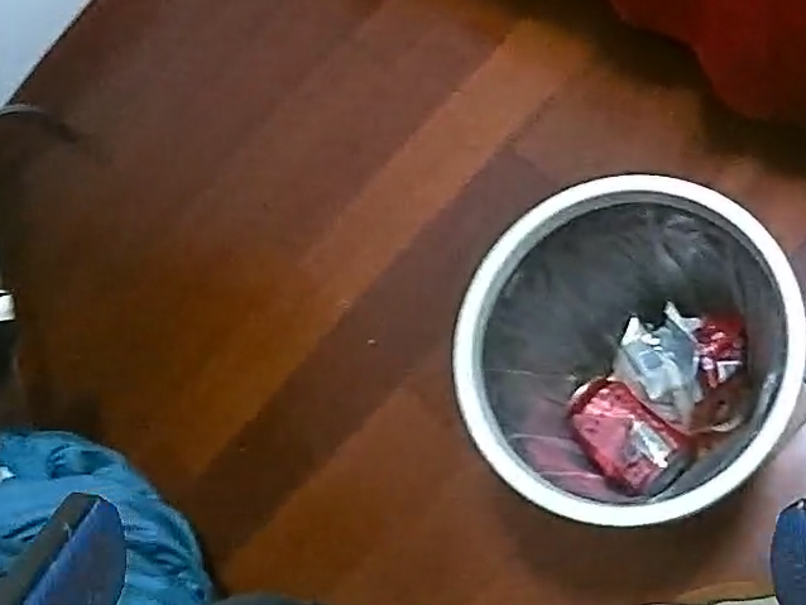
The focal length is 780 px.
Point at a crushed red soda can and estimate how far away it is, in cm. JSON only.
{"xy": [624, 437], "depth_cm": 64.8}
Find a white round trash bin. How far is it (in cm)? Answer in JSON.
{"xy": [610, 249], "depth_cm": 61.6}
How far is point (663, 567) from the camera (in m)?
0.696
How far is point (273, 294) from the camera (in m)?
1.012
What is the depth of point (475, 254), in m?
0.908
